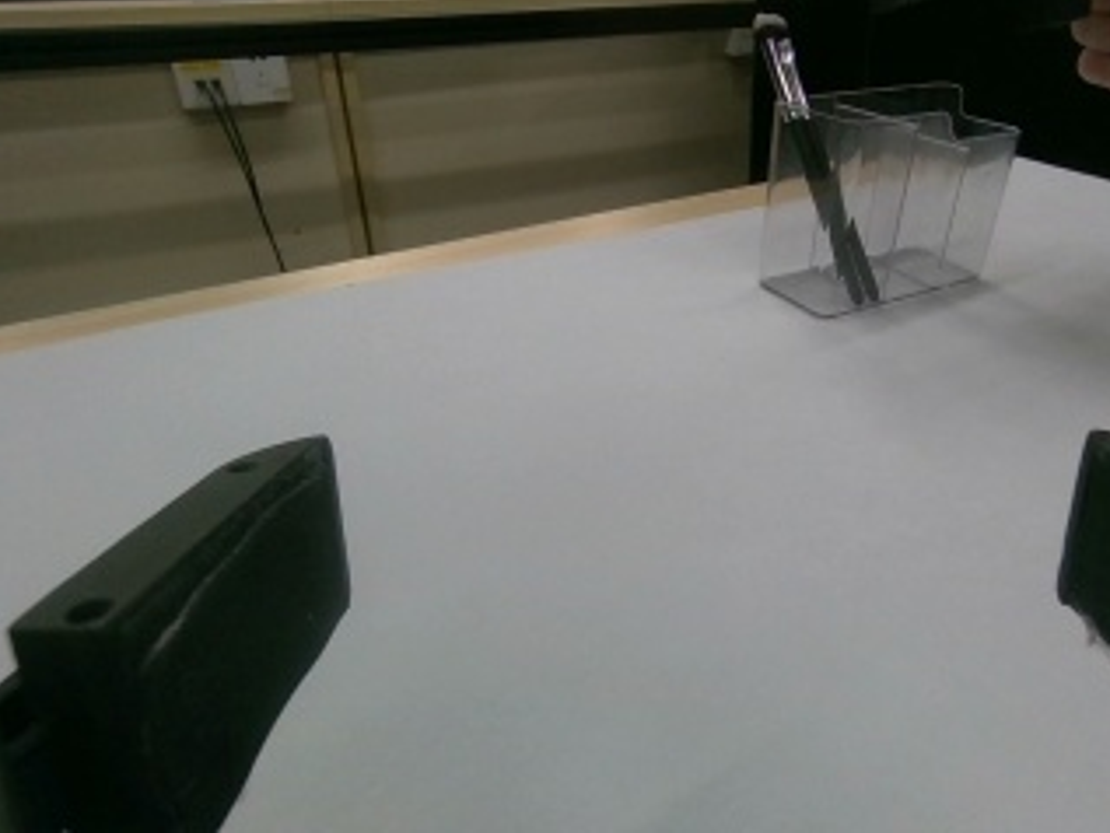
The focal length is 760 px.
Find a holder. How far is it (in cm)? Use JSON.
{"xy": [919, 159], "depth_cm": 37.1}
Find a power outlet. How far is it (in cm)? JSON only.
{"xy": [253, 78], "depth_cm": 126.6}
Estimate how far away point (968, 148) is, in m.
0.385
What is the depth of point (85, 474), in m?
0.283
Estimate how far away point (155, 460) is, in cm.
29.0
